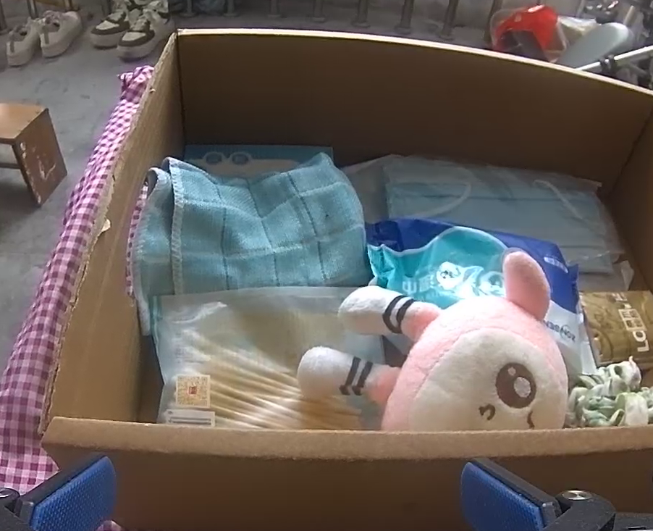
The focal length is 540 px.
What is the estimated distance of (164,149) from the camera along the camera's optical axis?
323mm

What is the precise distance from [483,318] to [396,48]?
0.653 ft

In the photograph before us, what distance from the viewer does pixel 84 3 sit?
1.571 meters

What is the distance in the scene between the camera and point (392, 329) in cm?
26.2

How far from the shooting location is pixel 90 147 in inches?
46.10

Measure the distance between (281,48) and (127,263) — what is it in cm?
17.9

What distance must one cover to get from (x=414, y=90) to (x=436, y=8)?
1.511 m

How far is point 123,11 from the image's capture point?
4.879 feet

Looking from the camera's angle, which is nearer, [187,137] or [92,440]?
[92,440]

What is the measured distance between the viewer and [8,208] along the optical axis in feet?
3.340

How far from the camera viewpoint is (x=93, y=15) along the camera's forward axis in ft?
5.181

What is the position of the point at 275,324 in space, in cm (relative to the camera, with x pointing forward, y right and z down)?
(29.0, -2.7, 3.1)

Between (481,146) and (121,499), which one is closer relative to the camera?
(121,499)

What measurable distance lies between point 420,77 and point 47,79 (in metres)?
1.412

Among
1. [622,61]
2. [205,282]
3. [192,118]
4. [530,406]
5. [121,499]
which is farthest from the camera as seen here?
[622,61]

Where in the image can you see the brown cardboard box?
(431, 472)

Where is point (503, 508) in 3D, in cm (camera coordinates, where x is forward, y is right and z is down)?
(10.1, 3.8, 4.9)

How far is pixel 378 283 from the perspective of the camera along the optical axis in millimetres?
302
